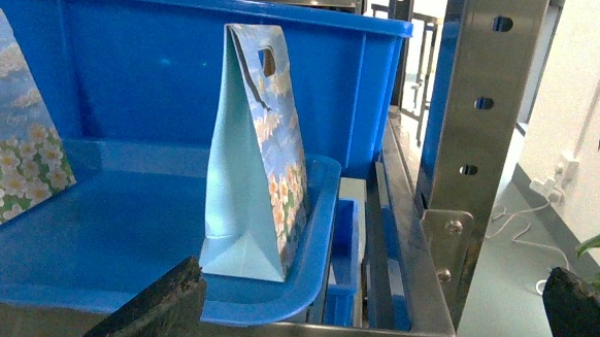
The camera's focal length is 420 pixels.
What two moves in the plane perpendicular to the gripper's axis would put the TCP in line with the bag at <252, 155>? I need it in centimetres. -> 5.9 centimetres left, then 3.7 centimetres down.
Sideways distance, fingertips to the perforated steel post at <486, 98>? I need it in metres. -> 0.086 metres right.
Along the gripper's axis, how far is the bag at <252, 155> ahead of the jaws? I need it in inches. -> 5.4 inches.
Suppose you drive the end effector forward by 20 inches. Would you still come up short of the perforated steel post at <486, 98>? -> No.
